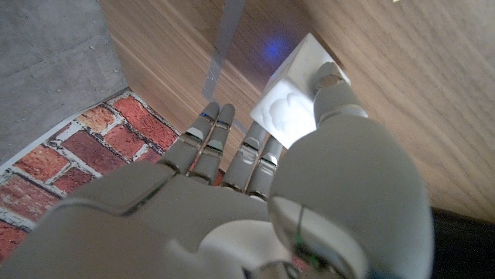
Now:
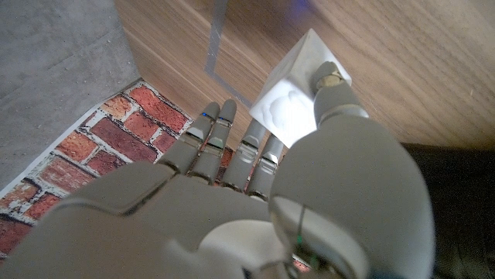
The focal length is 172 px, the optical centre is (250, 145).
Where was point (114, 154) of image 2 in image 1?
[88, 172]
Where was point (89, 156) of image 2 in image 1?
[57, 175]
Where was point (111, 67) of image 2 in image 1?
[93, 76]
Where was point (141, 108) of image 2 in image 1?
[125, 121]
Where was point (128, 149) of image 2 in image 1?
[106, 168]
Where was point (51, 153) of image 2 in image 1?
[7, 170]
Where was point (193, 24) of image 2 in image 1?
[192, 43]
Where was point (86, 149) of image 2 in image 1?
[54, 167]
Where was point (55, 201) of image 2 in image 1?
[6, 229]
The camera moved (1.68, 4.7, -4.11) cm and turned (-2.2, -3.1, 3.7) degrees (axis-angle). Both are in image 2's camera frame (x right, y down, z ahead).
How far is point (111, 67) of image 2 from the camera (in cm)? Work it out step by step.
Match in image 1: (93, 76)
Lens distortion: small, but non-square pixels can throw off triangulation
Estimated depth ≈ 43.3 cm
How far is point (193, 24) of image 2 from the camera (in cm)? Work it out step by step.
Match in image 1: (192, 43)
Lens distortion: small, but non-square pixels can throw off triangulation
Estimated depth ≈ 27.7 cm
